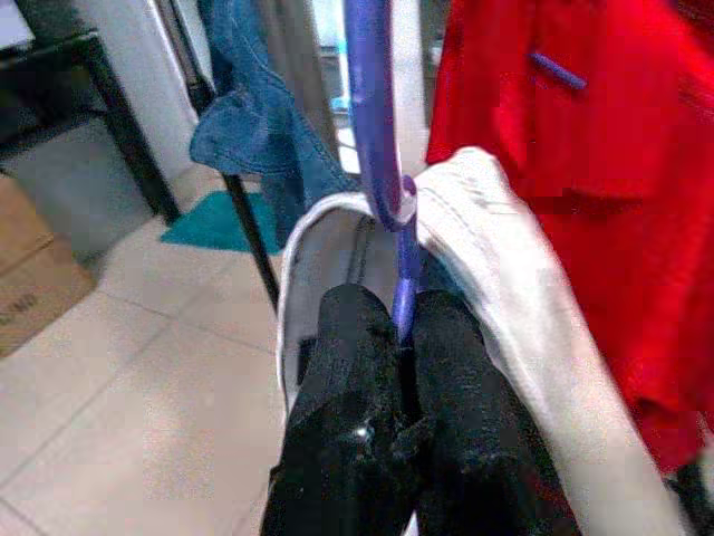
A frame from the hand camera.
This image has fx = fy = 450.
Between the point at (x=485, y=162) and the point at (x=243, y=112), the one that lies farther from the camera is the point at (x=243, y=112).
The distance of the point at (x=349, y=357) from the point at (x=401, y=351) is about 1.3 cm.
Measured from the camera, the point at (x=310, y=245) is 12.2 cm away.
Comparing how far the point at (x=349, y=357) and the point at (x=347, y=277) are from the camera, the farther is the point at (x=347, y=277).
